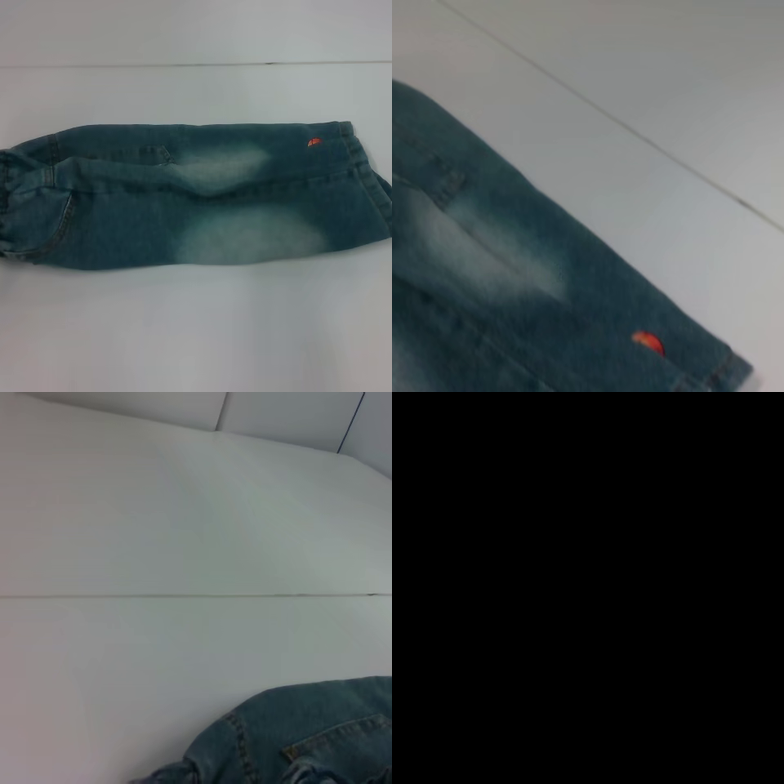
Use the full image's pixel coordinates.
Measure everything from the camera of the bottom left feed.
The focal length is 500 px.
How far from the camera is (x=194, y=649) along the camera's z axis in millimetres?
407

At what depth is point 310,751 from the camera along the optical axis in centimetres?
34.4

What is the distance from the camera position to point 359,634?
19.98 inches

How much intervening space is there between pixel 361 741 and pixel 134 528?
32.2 centimetres

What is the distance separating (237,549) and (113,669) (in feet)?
0.90

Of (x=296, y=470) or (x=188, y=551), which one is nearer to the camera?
(x=188, y=551)

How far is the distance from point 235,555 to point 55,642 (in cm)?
27.0

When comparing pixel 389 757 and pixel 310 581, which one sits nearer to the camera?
pixel 389 757

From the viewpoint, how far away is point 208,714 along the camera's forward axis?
1.153ft

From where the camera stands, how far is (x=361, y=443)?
121.9 centimetres

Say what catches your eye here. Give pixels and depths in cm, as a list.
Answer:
- shorts (340, 735): 36.5 cm

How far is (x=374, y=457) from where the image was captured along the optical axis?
3.913 ft

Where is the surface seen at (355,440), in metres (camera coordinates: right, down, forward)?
(0.394, -0.364, 1.235)

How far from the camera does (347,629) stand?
0.51 metres

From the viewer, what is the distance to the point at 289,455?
107.0 centimetres

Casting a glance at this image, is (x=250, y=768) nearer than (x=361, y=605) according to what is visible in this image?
Yes

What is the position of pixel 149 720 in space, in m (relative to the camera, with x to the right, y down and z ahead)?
(-0.031, 0.088, 0.332)

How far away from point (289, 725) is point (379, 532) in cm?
53.9
